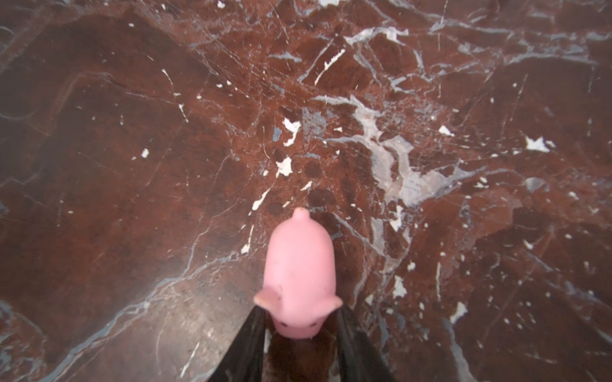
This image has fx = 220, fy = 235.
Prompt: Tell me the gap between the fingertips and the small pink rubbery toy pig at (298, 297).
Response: 0.018 meters

